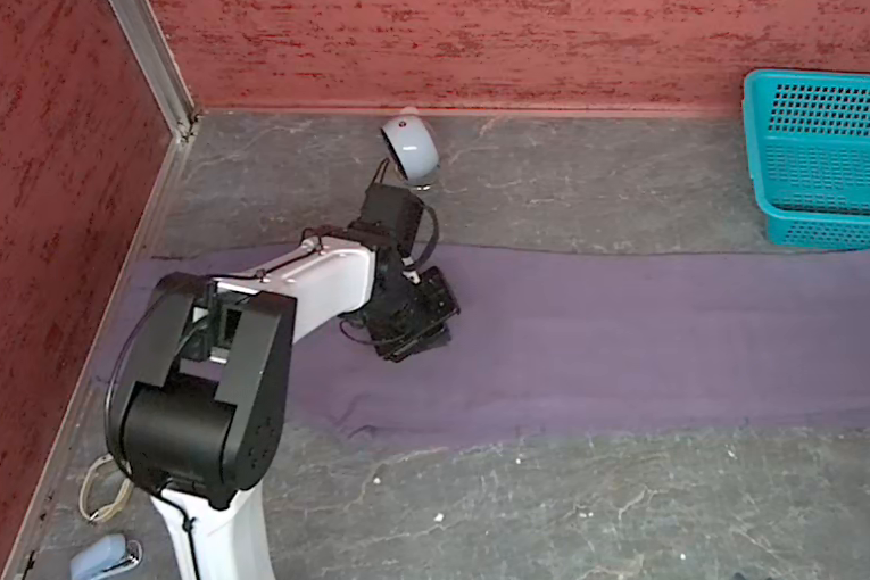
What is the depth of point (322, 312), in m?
0.66
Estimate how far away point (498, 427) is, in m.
0.92
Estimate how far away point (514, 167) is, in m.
1.18
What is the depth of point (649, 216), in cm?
112.7
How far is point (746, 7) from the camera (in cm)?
112.1
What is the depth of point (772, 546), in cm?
85.1
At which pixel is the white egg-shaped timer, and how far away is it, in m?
(408, 139), 1.095 m
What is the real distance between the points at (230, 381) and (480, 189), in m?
0.65
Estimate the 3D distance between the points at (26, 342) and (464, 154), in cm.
58.2
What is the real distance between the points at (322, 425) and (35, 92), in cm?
49.3
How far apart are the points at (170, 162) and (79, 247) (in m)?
0.25
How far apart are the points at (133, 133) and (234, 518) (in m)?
0.75
